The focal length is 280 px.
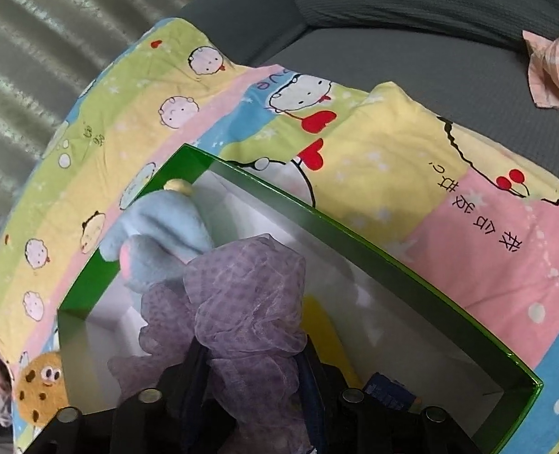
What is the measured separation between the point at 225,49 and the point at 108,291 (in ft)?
1.670

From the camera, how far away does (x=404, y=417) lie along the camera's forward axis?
0.066 m

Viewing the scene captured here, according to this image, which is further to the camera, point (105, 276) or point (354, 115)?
point (354, 115)

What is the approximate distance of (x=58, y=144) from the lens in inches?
18.01

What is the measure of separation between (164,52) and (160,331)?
55.1 cm

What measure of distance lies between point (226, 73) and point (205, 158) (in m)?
0.399

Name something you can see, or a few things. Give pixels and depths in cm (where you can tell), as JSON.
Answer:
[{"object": "green-rimmed box", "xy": [391, 263], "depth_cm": 9.2}, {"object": "light blue elephant plush", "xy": [158, 235], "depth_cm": 16.0}, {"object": "purple mesh cloth", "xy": [250, 304]}]

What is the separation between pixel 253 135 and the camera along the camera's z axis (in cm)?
33.0

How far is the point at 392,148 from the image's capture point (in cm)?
22.3

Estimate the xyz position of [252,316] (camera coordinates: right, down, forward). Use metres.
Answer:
(-0.009, 0.031, 0.095)

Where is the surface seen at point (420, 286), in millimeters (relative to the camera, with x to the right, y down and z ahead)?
(47, 18, 84)

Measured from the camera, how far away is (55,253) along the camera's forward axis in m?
0.473

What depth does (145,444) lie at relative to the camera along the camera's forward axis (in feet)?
0.149

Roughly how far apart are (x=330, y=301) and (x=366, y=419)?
0.342 ft

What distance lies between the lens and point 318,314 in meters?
0.143

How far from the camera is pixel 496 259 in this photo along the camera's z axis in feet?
0.445

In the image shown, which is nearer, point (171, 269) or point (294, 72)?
point (171, 269)

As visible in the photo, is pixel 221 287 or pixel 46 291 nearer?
pixel 221 287
